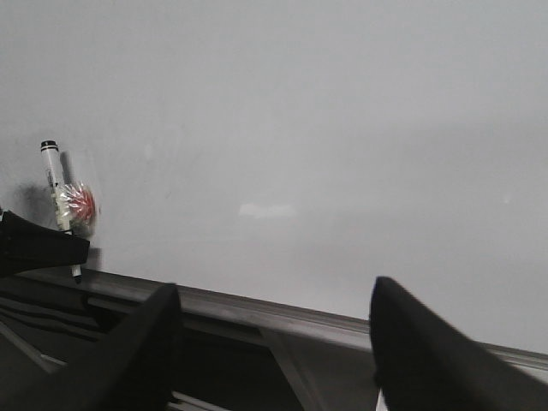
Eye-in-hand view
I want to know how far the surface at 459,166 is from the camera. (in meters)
0.242
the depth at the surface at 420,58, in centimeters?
24.9
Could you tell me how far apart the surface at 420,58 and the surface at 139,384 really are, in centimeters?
23.2
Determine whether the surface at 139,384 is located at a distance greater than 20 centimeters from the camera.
no
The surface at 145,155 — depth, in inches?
14.9
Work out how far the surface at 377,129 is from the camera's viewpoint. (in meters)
0.266
